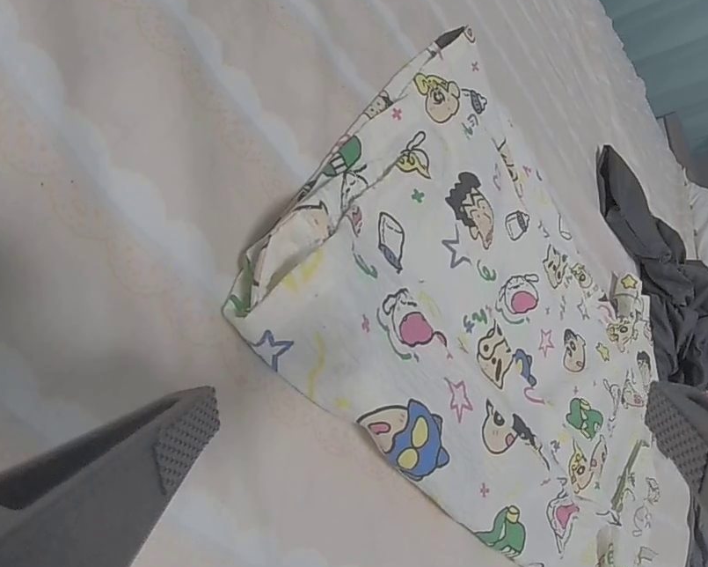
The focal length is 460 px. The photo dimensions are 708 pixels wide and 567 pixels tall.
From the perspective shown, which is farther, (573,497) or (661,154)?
(661,154)

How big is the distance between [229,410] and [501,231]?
0.26m

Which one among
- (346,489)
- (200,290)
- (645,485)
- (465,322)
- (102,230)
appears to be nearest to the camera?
(102,230)

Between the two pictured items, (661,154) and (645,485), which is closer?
(645,485)

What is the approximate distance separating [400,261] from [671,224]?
1.02 metres

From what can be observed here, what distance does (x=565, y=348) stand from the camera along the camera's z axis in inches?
15.68

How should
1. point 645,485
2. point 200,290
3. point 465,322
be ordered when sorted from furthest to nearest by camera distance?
point 645,485, point 465,322, point 200,290

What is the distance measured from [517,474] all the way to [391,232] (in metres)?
0.18

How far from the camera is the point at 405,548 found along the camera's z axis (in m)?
0.23

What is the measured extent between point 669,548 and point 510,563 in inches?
20.78

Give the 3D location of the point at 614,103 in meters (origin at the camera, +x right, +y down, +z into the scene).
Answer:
(0.507, -0.336, 0.748)

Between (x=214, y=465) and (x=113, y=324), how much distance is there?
0.209ft

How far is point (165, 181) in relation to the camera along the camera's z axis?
173 mm

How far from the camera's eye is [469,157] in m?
0.33

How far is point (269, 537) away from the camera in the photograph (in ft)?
0.60

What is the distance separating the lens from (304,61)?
23.2cm

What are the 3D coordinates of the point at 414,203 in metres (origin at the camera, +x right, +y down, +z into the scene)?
(0.036, -0.047, 0.267)

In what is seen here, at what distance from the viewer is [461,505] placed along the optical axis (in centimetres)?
24.7

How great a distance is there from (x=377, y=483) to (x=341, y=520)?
2.7 cm

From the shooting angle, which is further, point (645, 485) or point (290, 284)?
point (645, 485)

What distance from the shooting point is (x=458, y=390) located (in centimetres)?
25.5

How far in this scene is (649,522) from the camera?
0.51 m

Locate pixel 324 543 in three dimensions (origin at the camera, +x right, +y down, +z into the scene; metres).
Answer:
(-0.016, 0.118, 0.202)
